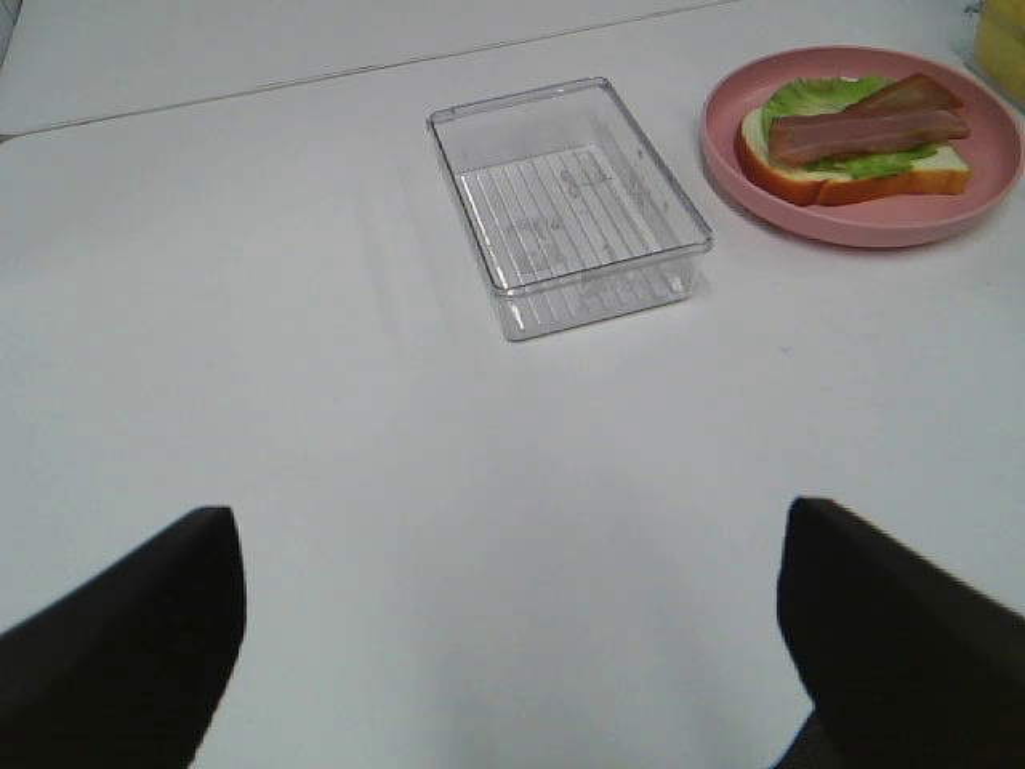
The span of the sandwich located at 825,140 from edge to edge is 6 in.
